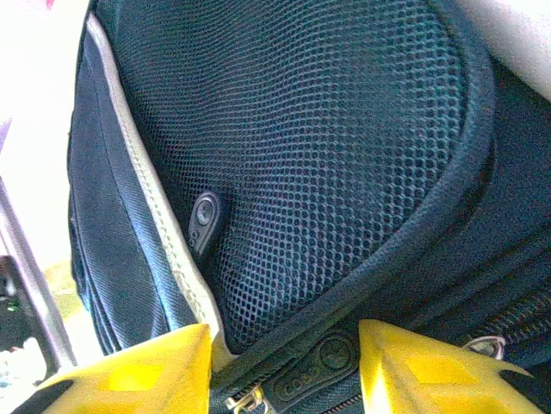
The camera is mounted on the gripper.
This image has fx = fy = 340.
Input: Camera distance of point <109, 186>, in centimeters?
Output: Approximately 14.7 centimeters.
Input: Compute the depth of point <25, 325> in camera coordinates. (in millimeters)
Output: Somewhere near 399 millimeters.
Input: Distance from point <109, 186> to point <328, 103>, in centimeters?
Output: That's roughly 11.0 centimeters.
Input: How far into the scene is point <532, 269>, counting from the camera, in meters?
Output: Somewhere near 0.077 meters.
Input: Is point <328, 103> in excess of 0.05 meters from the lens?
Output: yes
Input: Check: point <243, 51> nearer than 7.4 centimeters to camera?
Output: no
